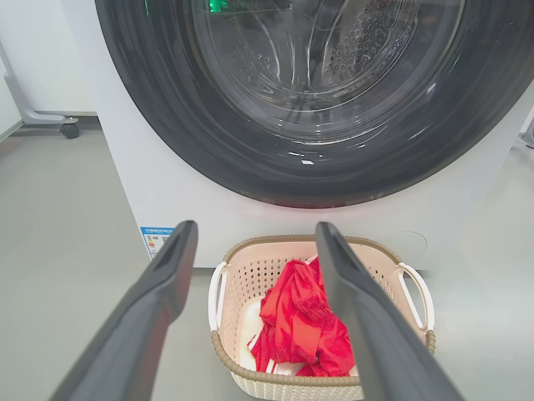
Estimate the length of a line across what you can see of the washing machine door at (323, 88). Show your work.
Real span ~ 44.1 cm
Endpoints: (126, 88), (526, 88)
Span in pixels = 526 - 126 = 400 px
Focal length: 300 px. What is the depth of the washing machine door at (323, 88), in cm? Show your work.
Distance = focal length * real span / span in pixels = 300 * 44.1 / 400 = 33.1 cm
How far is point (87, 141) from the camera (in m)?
1.01
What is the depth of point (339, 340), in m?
0.42
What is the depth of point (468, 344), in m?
0.48
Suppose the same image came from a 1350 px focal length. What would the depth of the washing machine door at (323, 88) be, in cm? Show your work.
Distance = focal length * real span / span in pixels = 1350 * 44.1 / 400 = 148.8 cm
